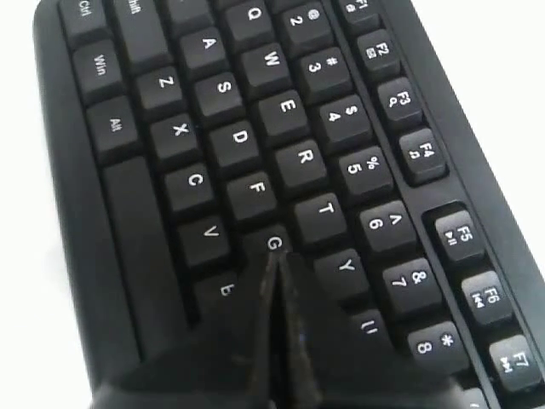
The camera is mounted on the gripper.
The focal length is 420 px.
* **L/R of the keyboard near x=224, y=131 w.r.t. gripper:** left
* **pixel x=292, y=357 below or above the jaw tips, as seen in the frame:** below
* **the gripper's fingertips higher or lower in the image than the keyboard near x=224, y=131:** lower
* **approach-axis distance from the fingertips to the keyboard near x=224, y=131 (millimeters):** 38
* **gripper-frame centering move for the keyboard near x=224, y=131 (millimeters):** 17 left / 42 up
